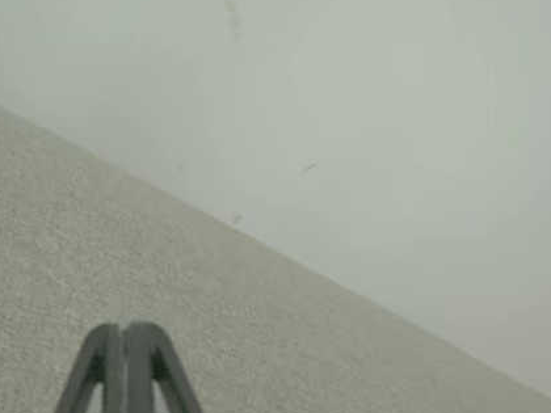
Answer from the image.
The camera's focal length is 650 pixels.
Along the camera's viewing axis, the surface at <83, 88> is 57 cm out.
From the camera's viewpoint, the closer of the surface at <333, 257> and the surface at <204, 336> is the surface at <204, 336>.
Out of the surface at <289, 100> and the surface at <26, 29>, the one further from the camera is the surface at <289, 100>.
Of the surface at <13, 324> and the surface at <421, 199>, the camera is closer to the surface at <13, 324>.
